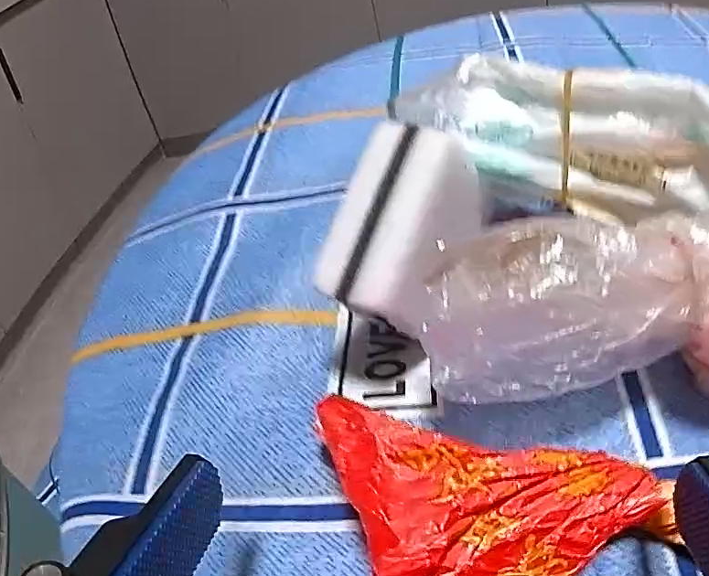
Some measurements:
Prompt: The crumpled red plastic wrapper near (490, 544) is how far from the camera?
(1) 11.1 cm
(2) 6.5 cm
(3) 3.8 cm
(4) 2.2 cm
Response: 1

Prompt: Pixel (384, 429) is how far from the camera?
(1) 14.4 cm
(2) 27.3 cm
Response: 1

Prompt: Pixel (552, 327) is how far from the camera?
(1) 5.5 cm
(2) 8.4 cm
(3) 3.6 cm
(4) 12.9 cm
Response: 4

Prompt: Pixel (234, 391) is how far from the camera?
(1) 18.9 cm
(2) 32.3 cm
Response: 1

Prompt: Pixel (624, 189) is how far from the camera?
(1) 3.6 cm
(2) 17.1 cm
(3) 7.9 cm
Response: 2

Prompt: Pixel (350, 92) is how far from the camera?
(1) 34.8 cm
(2) 17.2 cm
(3) 142.7 cm
(4) 70.5 cm
Response: 1

